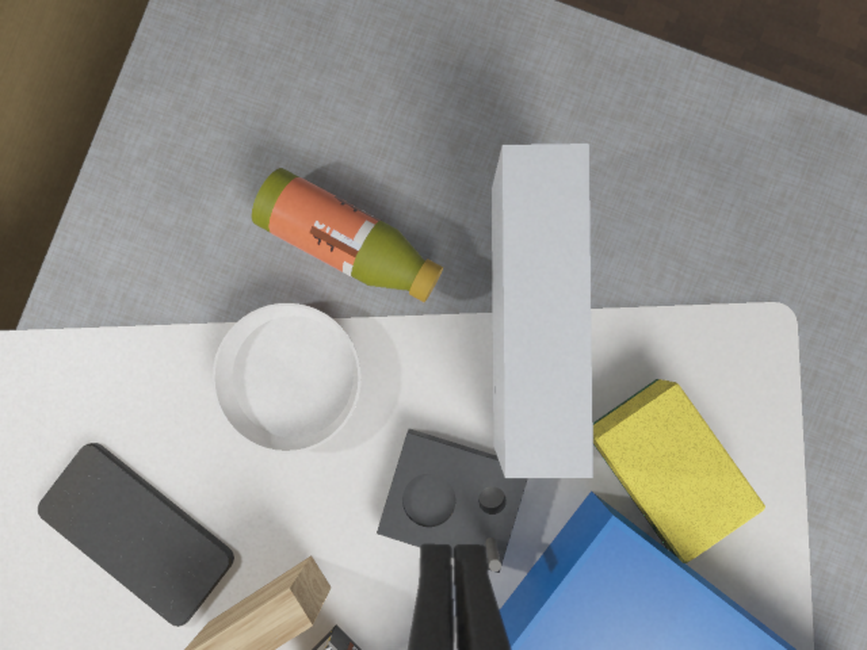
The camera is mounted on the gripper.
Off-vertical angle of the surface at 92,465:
90°
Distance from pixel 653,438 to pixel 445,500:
15.8 cm
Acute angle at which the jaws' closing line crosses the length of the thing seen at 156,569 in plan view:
37°
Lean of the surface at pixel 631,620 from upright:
90°
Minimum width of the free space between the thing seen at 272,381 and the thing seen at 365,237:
3.4 cm
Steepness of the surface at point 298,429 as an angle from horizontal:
2°
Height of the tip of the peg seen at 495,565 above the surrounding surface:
4.5 cm
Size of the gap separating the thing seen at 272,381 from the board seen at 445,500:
4.3 cm
